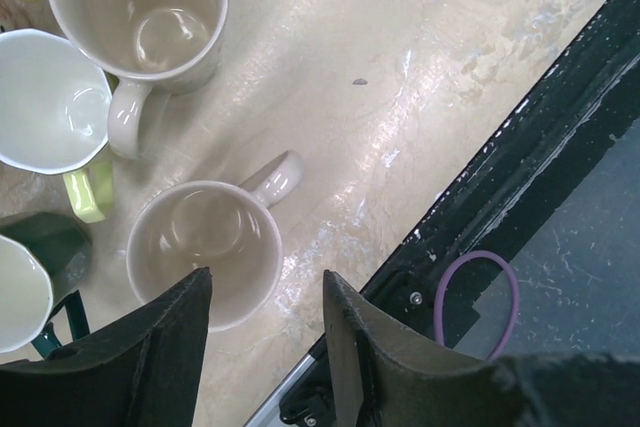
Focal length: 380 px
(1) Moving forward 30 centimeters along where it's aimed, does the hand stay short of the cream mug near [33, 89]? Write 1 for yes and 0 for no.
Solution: 0
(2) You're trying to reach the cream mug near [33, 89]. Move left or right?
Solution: Left.
